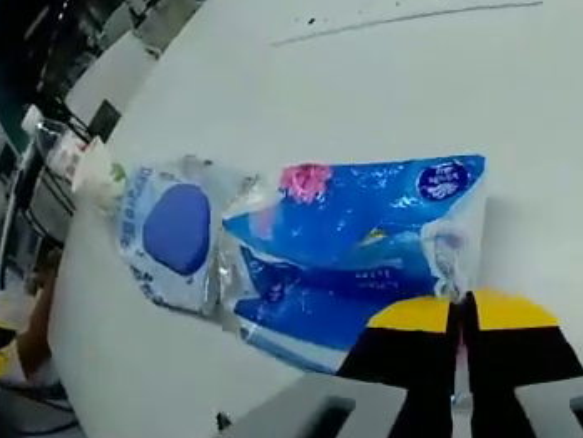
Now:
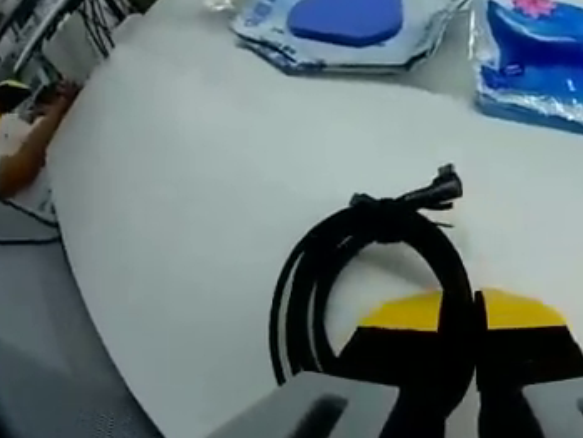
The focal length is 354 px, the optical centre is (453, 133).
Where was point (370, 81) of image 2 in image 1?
[197, 315]
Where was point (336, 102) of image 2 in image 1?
[182, 338]
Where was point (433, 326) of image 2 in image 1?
on the gripper
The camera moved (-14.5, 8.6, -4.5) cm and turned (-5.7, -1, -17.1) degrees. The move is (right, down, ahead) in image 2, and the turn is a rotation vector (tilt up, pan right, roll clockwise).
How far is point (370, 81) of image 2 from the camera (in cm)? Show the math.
Same point in image 1: (197, 315)
Lens distortion: too large to triangulate
Depth by eye ≈ 22.9 cm
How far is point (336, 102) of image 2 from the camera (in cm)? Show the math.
Same point in image 1: (182, 338)
Lens distortion: too large to triangulate
Depth by eye ≈ 22.1 cm
